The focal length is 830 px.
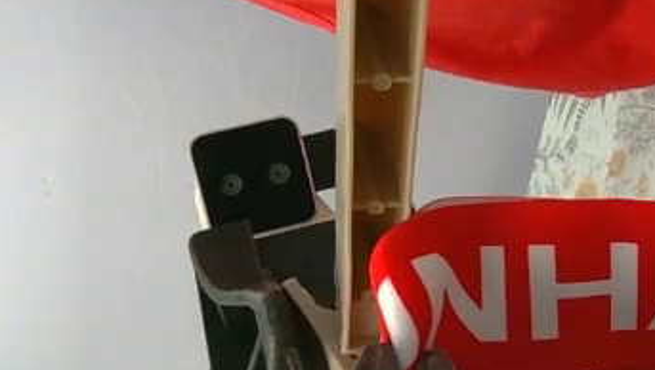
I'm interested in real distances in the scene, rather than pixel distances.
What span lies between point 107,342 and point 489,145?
395 millimetres

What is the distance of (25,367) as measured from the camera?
0.79 metres

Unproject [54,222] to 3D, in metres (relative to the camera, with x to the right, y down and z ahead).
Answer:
(-0.234, 0.034, 0.744)

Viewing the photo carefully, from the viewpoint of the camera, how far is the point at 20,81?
0.70 metres

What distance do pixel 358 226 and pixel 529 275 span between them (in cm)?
3.8

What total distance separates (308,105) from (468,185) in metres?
0.16

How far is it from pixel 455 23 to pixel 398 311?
0.36m

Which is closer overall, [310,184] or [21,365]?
[310,184]

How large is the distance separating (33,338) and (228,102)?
0.941 ft

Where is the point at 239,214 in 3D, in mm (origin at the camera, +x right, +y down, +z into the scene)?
(-32, 12, 314)

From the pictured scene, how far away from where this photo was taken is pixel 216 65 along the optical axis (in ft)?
2.33

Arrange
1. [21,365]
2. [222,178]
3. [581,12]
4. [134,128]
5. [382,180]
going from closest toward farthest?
[382,180], [222,178], [581,12], [134,128], [21,365]

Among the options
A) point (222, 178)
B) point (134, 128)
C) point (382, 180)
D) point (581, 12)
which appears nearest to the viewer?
point (382, 180)

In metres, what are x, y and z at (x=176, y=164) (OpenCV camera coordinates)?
(-0.127, -0.016, 0.735)

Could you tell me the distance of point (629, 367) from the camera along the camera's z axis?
0.503 feet

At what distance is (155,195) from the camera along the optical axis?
0.74 m

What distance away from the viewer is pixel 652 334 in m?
0.15

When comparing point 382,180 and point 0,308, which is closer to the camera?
point 382,180

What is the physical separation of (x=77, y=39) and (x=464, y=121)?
0.33 meters

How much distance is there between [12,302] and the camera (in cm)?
76.5

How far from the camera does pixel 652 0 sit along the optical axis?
45.0 cm

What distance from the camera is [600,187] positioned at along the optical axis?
573mm
